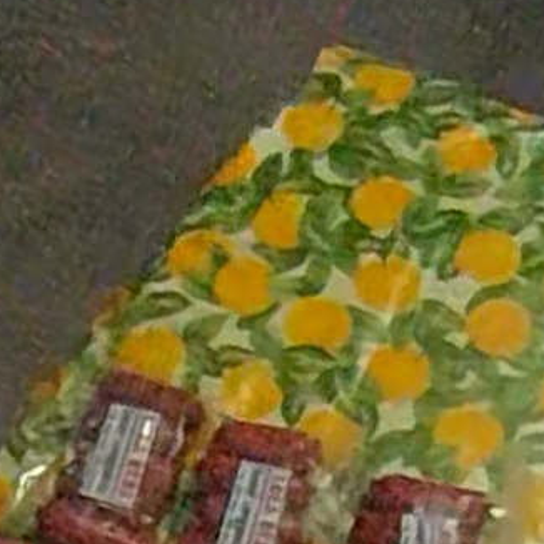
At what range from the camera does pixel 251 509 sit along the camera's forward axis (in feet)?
2.55

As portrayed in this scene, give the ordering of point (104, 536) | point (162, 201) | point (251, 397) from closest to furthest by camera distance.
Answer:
point (104, 536), point (251, 397), point (162, 201)

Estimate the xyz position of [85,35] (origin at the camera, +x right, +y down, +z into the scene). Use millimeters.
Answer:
(-146, -184, 1008)

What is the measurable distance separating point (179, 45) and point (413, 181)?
22.1cm

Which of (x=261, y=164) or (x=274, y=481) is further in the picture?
(x=261, y=164)

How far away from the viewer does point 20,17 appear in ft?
3.29

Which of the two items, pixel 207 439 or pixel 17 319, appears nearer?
pixel 207 439

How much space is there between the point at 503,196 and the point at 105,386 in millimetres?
328

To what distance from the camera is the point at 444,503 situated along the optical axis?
2.578 ft

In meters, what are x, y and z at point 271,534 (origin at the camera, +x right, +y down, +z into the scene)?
(-0.001, 0.164, 0.769)

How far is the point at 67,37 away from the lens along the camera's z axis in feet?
3.30

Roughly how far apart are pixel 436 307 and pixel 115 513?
0.27m

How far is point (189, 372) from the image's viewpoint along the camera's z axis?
2.840 feet

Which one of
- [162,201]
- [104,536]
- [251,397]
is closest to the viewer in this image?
[104,536]

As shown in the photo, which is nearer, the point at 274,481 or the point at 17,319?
the point at 274,481

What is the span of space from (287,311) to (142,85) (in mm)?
239

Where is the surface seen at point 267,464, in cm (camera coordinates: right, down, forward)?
(-0.3, 12.3, 79.0)

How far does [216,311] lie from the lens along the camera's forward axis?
88.8cm

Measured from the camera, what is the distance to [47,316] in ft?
2.91

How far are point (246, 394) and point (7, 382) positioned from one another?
16.5 centimetres

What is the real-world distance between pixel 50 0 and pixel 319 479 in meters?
0.45

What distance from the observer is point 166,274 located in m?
0.90

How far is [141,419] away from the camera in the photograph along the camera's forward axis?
2.633 ft
